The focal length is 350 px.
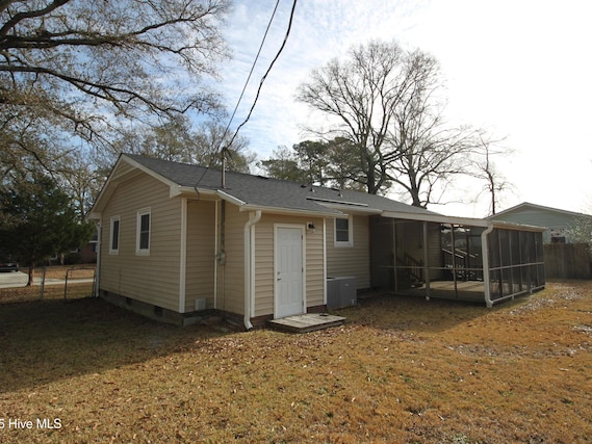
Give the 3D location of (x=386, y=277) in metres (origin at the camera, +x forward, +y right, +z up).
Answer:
(12.38, 3.20, -1.95)

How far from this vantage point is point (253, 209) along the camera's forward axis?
24.0 feet

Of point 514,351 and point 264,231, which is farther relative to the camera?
point 264,231

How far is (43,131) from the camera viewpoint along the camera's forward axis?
13.0m

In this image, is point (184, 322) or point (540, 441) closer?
point (540, 441)

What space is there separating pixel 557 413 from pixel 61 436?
494 cm

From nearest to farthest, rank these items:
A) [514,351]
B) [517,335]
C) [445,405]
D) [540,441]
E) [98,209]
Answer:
[540,441] → [445,405] → [514,351] → [517,335] → [98,209]

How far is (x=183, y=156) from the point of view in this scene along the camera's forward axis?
28.8 metres

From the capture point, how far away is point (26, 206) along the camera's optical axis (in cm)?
1684

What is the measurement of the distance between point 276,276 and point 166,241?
2900mm

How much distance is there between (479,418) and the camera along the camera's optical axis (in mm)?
3529

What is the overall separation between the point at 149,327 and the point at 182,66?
11.1m

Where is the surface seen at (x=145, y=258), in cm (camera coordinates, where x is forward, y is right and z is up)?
(960, -410, -99)

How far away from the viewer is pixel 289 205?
8.15 meters

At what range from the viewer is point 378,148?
28.6 m

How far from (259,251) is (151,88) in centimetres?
1055

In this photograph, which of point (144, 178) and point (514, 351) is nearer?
point (514, 351)

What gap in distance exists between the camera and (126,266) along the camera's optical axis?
35.0ft

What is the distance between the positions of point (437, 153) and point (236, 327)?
2422cm

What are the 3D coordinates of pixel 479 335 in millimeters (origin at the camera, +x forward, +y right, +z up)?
(7008, 3676, -2276)

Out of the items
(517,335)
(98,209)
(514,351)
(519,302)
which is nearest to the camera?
(514,351)

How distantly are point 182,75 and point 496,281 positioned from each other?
1393cm

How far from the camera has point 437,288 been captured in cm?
1196
